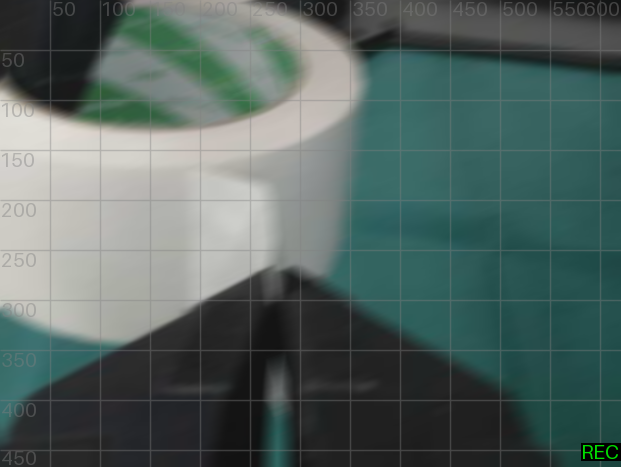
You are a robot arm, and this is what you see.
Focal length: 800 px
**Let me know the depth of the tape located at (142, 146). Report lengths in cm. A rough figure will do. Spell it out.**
sixteen centimetres

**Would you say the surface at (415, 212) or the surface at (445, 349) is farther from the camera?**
the surface at (415, 212)

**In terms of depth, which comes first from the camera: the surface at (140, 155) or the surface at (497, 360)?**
the surface at (140, 155)

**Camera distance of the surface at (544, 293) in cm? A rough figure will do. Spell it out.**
forty-five centimetres

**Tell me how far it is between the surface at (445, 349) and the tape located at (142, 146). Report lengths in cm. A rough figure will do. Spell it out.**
twenty-eight centimetres

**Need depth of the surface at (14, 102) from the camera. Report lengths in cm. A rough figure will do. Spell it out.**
sixteen centimetres

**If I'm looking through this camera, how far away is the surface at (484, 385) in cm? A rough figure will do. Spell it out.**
nine centimetres

